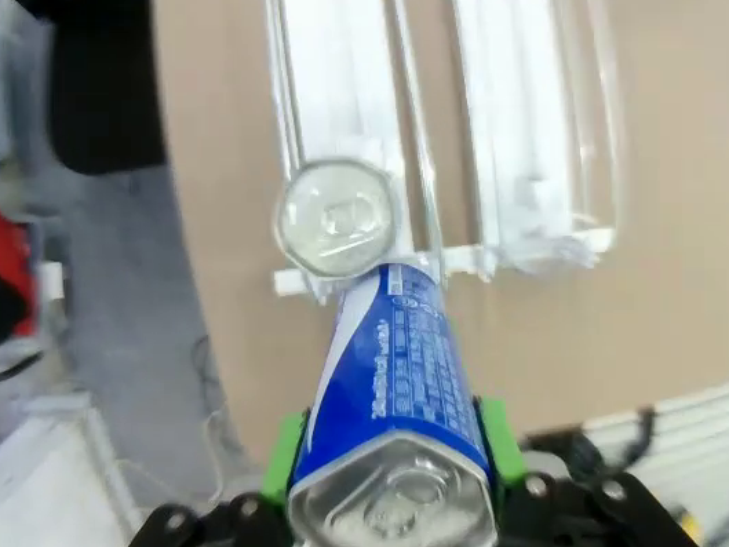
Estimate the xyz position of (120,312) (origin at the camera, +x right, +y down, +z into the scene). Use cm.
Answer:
(-68.5, 10.7, 129.1)

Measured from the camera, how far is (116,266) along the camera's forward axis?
4.130 ft

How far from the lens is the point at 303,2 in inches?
11.89

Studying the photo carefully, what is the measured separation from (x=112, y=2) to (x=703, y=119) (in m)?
0.928

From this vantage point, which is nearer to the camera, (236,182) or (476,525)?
(476,525)

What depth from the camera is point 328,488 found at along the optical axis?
0.339 ft

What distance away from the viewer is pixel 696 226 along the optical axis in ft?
1.118

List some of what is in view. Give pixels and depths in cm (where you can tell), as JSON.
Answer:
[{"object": "white dispenser", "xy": [525, 102], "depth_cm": 31.7}, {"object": "blue-and-white can", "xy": [396, 379]}]

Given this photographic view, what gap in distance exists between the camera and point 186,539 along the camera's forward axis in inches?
3.52

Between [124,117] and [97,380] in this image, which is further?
[97,380]

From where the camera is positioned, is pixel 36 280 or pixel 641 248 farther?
pixel 36 280

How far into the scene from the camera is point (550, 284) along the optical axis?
1.169 feet

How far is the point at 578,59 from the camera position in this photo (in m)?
0.312

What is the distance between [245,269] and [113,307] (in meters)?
1.124

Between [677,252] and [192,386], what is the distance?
1.279 m

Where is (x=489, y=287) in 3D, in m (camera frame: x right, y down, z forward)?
(0.091, 0.010, 0.357)

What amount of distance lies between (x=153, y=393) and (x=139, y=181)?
60.8 centimetres

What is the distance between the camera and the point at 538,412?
1.260 feet
